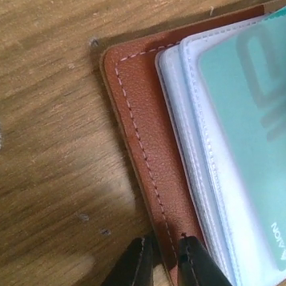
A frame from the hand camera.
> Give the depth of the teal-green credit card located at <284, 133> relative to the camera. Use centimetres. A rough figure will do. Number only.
10
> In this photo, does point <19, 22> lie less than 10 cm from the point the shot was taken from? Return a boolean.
True
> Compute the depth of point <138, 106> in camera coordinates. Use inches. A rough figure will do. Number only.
3
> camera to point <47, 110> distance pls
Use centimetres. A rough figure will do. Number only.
8
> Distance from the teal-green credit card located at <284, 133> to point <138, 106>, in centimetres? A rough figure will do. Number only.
5
